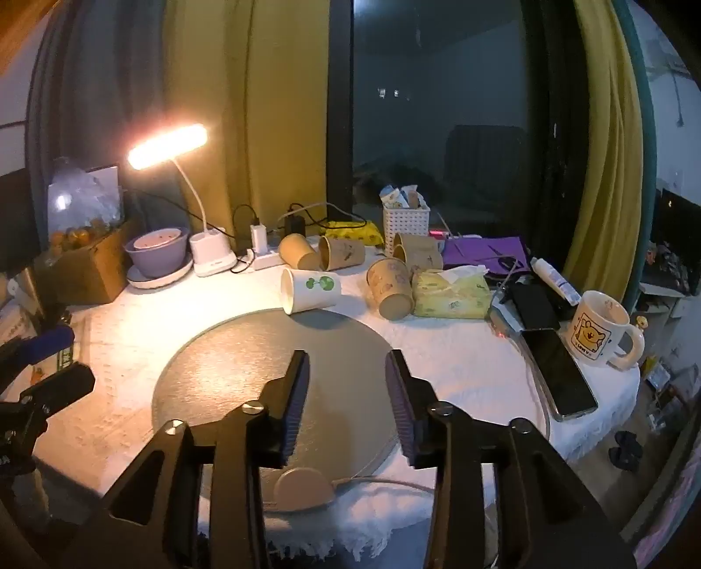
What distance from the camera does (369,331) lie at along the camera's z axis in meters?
0.381

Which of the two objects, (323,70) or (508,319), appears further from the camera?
(323,70)

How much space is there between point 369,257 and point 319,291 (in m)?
0.239

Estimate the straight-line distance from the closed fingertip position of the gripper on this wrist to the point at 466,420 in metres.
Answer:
0.070

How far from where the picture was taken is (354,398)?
279mm

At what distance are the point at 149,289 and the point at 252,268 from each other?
24.7 centimetres

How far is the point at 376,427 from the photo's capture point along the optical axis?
244 mm

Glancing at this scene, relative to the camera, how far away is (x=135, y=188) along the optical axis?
50.4 cm

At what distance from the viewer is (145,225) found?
564 mm

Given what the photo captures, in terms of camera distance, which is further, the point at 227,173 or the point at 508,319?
the point at 227,173

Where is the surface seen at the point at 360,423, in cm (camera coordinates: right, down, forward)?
(1.3, 14.0, 25.0)

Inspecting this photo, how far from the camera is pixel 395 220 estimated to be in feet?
1.873

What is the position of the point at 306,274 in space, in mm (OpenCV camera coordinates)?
(-65, -19, 419)

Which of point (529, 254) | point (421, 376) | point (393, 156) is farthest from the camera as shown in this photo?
point (393, 156)

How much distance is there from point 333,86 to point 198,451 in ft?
2.289

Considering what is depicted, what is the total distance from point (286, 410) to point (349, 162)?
650 millimetres

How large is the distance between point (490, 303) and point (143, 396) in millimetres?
513

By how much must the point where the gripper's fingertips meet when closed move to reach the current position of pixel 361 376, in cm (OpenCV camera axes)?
(1.5, 7.1, 17.9)

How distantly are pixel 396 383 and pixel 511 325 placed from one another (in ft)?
1.192

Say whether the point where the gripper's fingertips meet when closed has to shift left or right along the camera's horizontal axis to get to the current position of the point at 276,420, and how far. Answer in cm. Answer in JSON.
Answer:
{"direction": "left", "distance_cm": 2.3}

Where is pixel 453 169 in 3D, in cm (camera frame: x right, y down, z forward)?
(34.0, -37.5, 75.8)

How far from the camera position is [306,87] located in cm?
44.6

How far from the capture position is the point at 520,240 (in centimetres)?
55.5

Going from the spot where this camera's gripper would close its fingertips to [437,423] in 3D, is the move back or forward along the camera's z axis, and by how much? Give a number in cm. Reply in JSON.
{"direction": "back", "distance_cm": 5.8}

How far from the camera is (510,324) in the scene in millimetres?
368

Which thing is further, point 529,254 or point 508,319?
point 529,254

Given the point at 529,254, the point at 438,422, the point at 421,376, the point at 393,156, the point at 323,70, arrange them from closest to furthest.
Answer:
the point at 438,422
the point at 421,376
the point at 323,70
the point at 529,254
the point at 393,156
